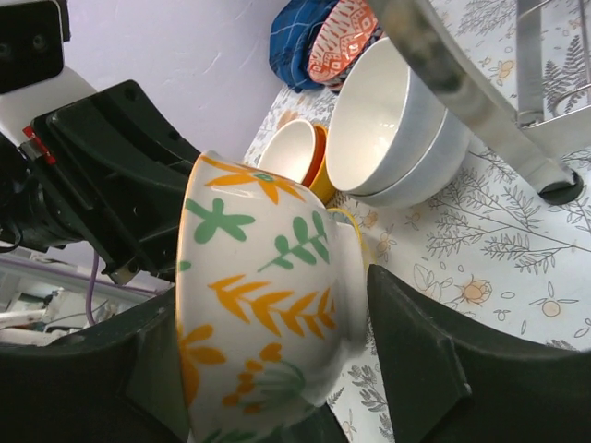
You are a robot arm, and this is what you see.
claw tip to the yellow bowl seen at (320, 186) distance - 25.6 centimetres
claw tip to the red-white patterned bowl seen at (349, 29) distance - 38.2 centimetres
claw tip to the white bowl seen at (386, 115) distance - 22.5 centimetres
